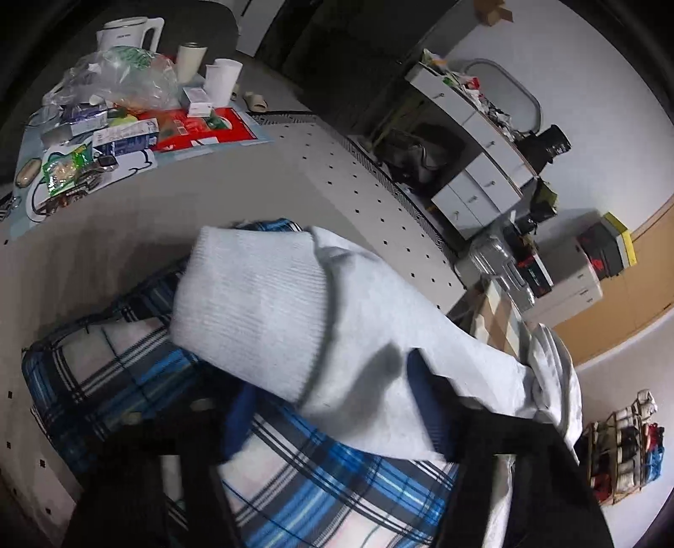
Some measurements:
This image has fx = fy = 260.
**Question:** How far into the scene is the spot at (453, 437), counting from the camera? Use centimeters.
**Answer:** About 6.7 cm.

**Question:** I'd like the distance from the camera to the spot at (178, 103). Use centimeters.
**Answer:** About 36.5 cm.

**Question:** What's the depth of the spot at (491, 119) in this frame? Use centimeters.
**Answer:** About 101.1 cm.

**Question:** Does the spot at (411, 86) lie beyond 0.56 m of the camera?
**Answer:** Yes.

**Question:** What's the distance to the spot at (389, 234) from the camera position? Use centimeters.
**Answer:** About 112.7 cm.

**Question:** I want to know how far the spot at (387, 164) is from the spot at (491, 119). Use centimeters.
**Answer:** About 71.6 cm.

